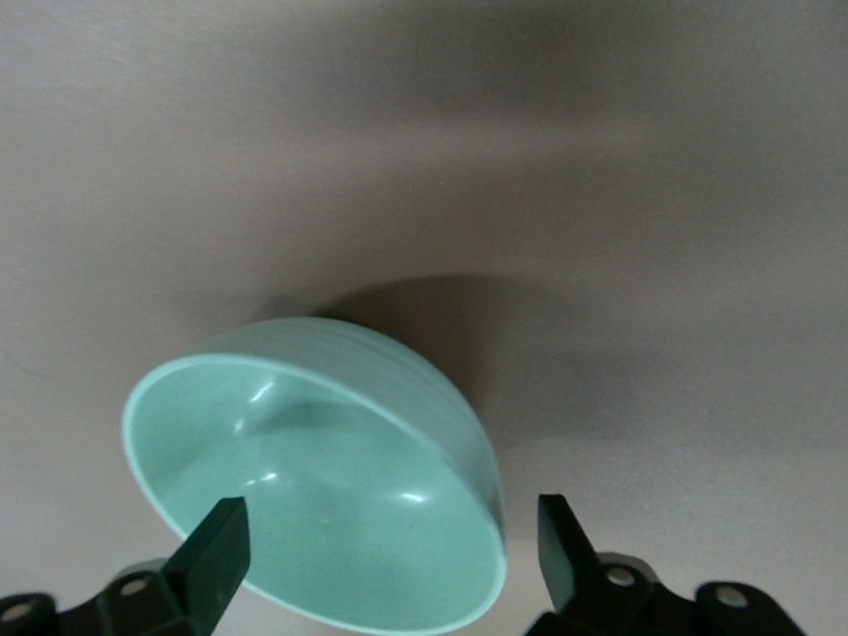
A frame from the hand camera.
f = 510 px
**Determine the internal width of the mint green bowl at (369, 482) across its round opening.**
5 inches.

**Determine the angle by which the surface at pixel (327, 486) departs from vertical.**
57 degrees.

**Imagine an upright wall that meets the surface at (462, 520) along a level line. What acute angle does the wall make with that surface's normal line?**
64 degrees.

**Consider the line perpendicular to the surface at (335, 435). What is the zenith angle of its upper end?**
10 degrees.

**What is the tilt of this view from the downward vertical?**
37 degrees.

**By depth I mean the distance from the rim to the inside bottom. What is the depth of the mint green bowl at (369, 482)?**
2 inches.

